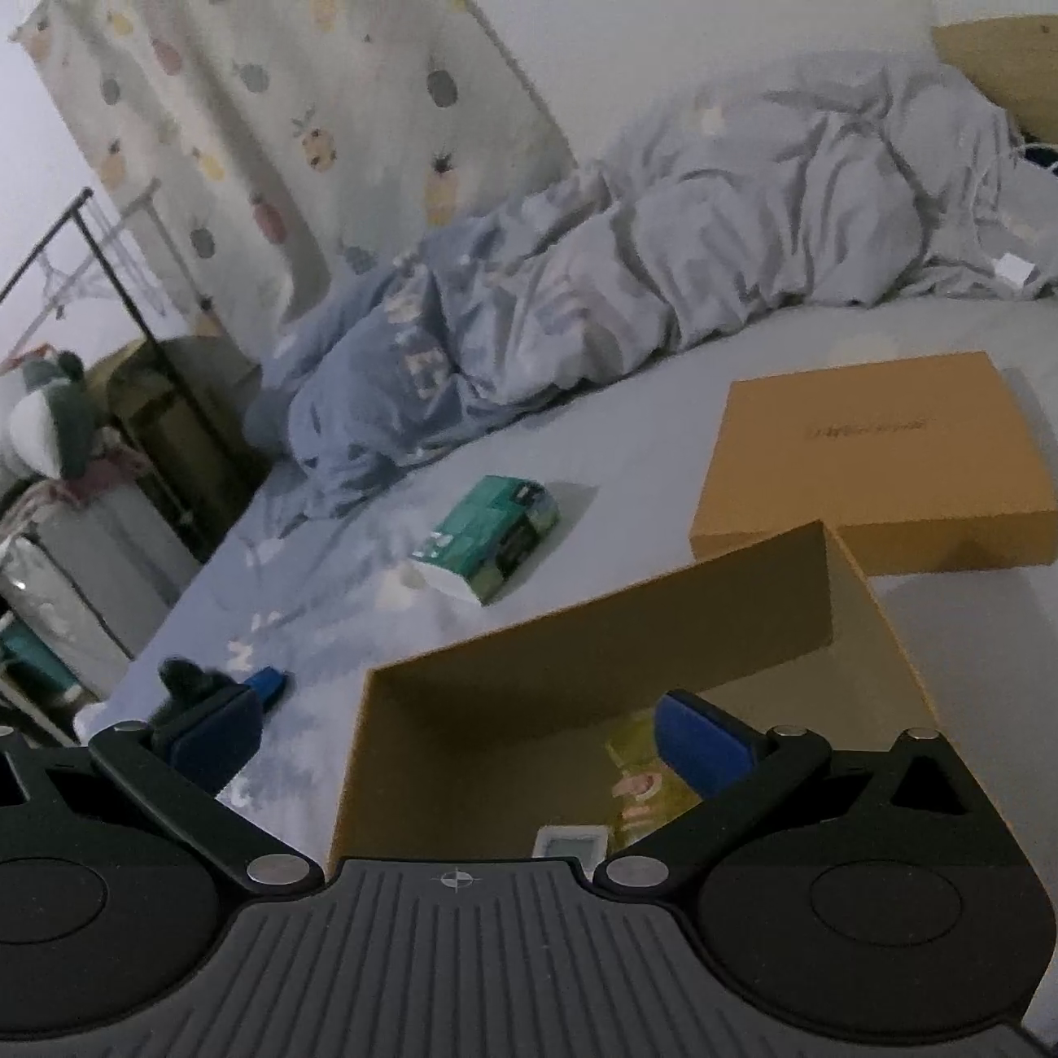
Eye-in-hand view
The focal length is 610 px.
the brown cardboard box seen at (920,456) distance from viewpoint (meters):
0.34
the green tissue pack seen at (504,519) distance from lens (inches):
22
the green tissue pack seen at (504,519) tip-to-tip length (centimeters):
13
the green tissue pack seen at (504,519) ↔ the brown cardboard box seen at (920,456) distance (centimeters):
36
